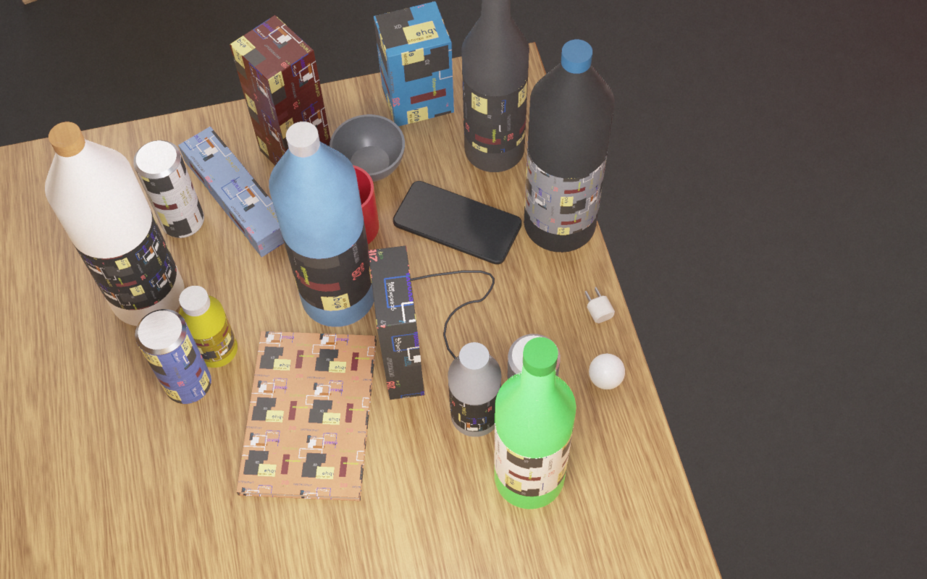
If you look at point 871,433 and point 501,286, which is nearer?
point 501,286

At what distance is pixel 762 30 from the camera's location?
8.900ft

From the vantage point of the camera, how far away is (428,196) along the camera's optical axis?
56.62 inches

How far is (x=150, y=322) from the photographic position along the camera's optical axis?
121.7 centimetres

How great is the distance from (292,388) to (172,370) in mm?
139

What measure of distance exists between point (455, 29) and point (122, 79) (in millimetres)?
771

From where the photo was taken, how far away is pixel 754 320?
92.39 inches

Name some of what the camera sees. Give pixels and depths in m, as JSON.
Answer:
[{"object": "box", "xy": [396, 321], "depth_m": 1.163}, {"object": "bottle", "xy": [111, 225], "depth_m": 1.186}]

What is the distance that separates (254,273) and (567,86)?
1.495 feet

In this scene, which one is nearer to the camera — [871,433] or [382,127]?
[382,127]

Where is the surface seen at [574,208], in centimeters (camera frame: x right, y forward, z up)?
(12.5, 132.4, 9.1)

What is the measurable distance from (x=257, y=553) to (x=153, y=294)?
1.028 feet

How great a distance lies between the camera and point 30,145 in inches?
58.90

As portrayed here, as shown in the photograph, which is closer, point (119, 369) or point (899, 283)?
point (119, 369)

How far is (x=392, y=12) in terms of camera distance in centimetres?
141.5

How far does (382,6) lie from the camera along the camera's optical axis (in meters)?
2.767

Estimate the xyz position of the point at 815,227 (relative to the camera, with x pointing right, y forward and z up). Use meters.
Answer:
(0.732, 2.450, 0.129)

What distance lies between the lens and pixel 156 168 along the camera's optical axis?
1.312 meters
